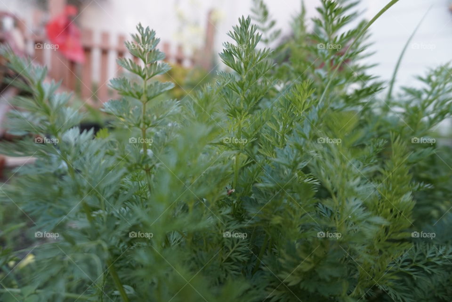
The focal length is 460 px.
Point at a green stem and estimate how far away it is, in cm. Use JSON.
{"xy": [144, 132], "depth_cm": 42.7}
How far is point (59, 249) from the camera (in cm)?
40.2
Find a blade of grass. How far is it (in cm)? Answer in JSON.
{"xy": [403, 53], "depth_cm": 56.3}
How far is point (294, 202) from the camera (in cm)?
43.0
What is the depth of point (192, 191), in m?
0.411
